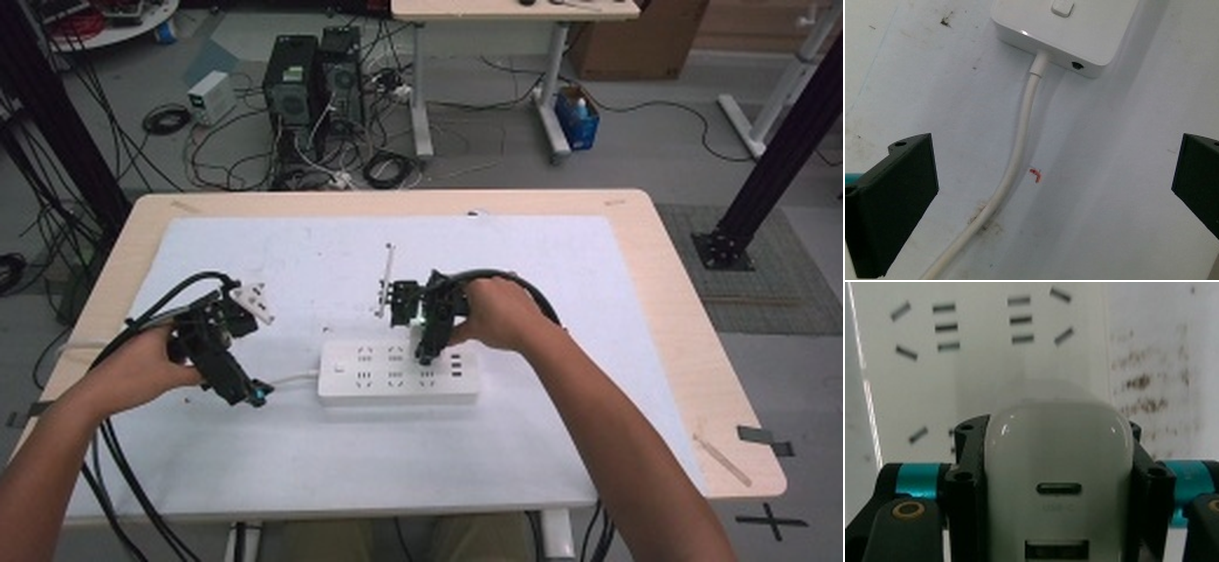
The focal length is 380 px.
Which is closer to the camera if you compare point (863, 503) and the white charger seen at (1055, 522)? Return JSON. -> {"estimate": "white charger seen at (1055, 522)"}
Depth reading at point (978, 497) (centimeters)? A rough figure will do. Return JSON. -> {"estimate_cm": 8}
Looking at this photo, is point (891, 464) or point (875, 473) farther from where the picture was taken? Return JSON. -> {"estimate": "point (875, 473)"}
Work out how far point (978, 439) is from the camera's viewpoint. Answer in centimeters. A rough figure will do. Return JSON. -> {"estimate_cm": 9}
Would you say point (1030, 531) is behind point (872, 339), depth-wise, from the camera's view? Return JSON. -> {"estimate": false}
